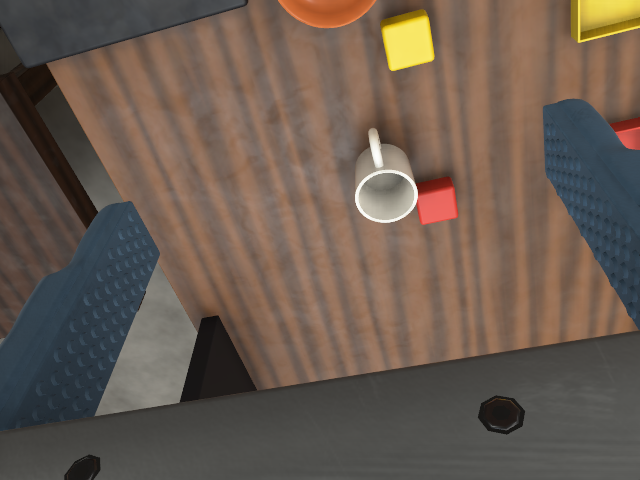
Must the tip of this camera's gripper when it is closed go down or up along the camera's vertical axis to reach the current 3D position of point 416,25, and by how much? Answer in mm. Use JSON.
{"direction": "up", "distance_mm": 216}

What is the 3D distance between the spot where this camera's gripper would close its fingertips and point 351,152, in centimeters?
59.0

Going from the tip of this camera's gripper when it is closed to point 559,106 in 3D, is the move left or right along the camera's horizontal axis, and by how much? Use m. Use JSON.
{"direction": "right", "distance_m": 0.054}

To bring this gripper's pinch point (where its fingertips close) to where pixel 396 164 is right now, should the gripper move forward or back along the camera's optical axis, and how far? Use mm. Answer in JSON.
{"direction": "forward", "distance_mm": 524}

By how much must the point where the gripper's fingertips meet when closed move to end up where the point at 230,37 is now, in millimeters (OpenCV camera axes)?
(-107, -219, 495)

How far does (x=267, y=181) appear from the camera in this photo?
762mm

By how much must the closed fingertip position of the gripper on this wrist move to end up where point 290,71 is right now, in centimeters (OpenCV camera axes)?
(-3.9, -18.6, 51.8)

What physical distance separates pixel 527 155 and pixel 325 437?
28.84 inches

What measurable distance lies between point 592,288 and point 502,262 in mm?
155

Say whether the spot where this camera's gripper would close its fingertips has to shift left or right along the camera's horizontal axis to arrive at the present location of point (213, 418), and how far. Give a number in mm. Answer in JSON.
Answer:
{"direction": "left", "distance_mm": 17}

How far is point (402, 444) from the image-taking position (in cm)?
6.1

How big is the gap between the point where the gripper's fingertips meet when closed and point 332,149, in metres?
0.587

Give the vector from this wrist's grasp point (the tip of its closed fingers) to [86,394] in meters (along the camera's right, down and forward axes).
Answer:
(-0.054, 0.048, -0.033)

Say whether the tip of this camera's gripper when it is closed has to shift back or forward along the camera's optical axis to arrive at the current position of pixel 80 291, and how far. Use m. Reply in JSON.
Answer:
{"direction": "back", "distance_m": 0.027}

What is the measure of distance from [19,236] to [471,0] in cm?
100.3

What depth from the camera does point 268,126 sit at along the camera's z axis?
0.714 m

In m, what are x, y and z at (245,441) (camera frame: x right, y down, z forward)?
(-0.009, 0.024, 0.066)

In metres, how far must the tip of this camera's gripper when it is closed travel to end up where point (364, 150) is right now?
0.585

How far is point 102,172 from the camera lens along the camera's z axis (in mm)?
1657

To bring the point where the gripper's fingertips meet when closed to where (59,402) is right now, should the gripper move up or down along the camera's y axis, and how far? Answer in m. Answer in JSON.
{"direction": "down", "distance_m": 0.047}
